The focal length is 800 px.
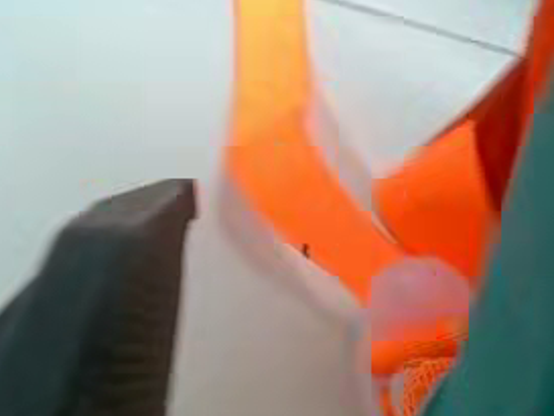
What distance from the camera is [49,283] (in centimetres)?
7.3

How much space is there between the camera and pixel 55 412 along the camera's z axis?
6.2cm

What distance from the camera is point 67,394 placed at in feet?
0.208

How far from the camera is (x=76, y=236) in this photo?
0.080 m

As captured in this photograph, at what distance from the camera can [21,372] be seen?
2.55 inches
